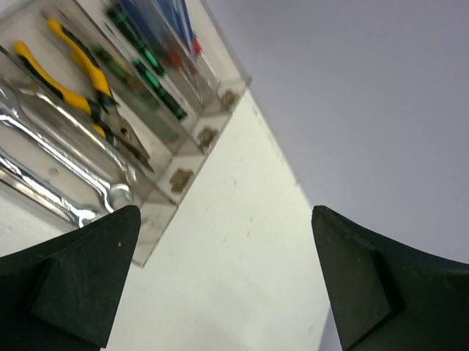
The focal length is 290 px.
### Taking the silver open-end wrench seen at 13,117 as the reference point, is the pliers seen at 110,123 to the right or to the left in the picture?
Right.

### what side of the gripper is the handle seen at 75,100 on, horizontally speaking, in this image?
Left.

